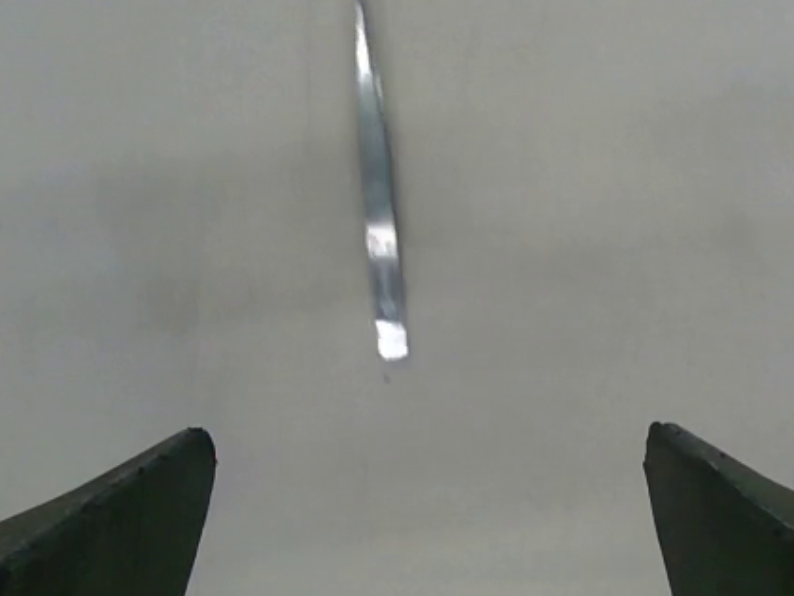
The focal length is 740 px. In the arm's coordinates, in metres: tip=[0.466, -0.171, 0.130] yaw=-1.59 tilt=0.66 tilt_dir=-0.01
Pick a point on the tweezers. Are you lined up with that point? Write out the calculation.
Tweezers: pixel (373, 127)
Where the gripper would land if it went straight down: (443, 326)
Error right in the image ≈ -0.023 m
Error up in the image ≈ 0.068 m
Image right, in the arm's axes = (cos(yaw), sin(yaw)) = (cos(-1.59), sin(-1.59)) = (-0.019, -1.000)
Image up, in the arm's axes = (-sin(yaw), cos(yaw)) = (1.000, -0.019)
Move = error right × image right + error up × image up = -0.023 × (-0.019, -1.000) + 0.068 × (1.000, -0.019) = (0.068, 0.022) m
New position = tip + move = (0.466, -0.171) + (0.068, 0.022) = (0.534, -0.149) m
Distance to move = √(0.068² + 0.022²) = 0.071 m
Lined up (within 0.02 m)? 0.071 ≥ 0.02, so no
